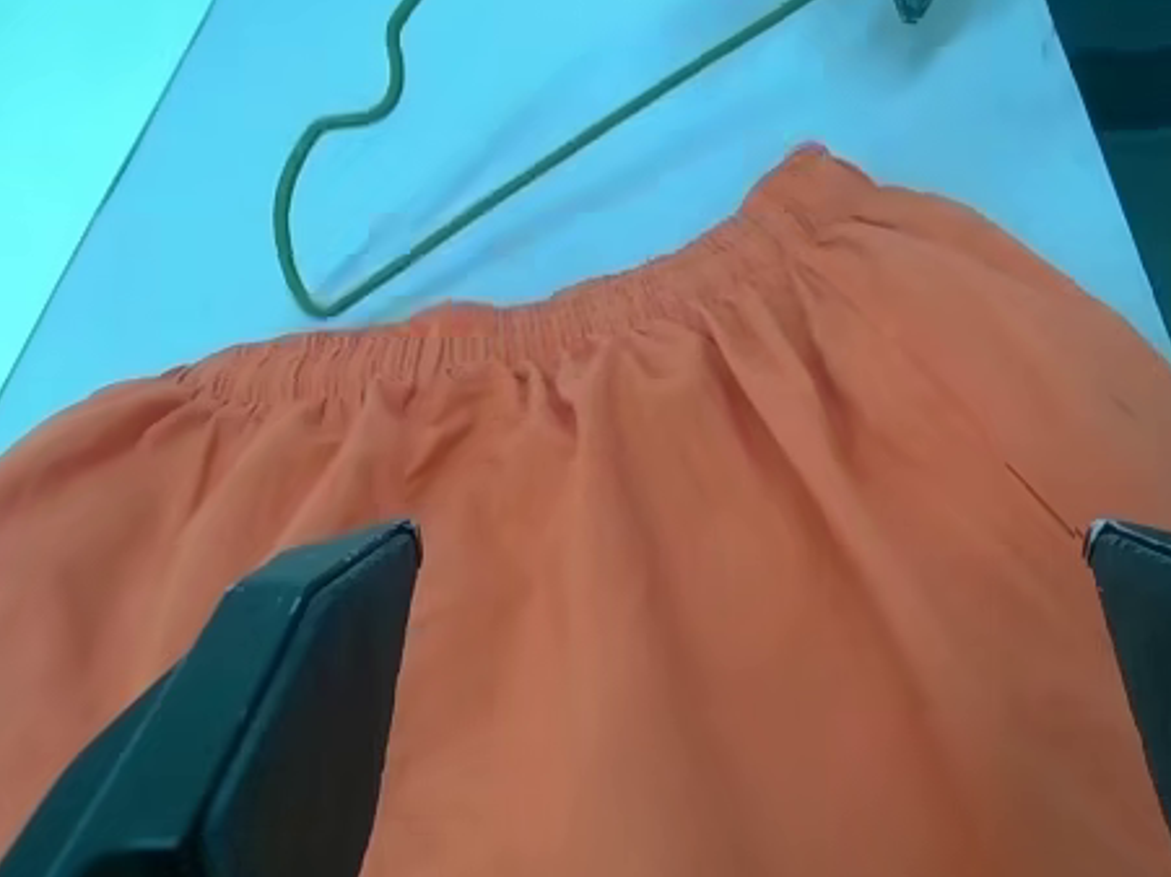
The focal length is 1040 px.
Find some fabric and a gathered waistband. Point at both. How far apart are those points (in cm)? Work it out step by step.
Fabric: pixel (767, 764), depth ~ 19.9 cm
Gathered waistband: pixel (811, 190), depth ~ 29.4 cm
Difference across the image ~ 14.2 cm
Depth difference = 29.4 - 19.9 = 9.5 cm
Total distance = sqrt(difference across the image**2 + depth difference**2) = sqrt(14.2**2 + 9.5**2) = 17.1 cm
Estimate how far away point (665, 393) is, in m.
0.255
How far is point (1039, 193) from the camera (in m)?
0.317
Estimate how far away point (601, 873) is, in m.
0.191
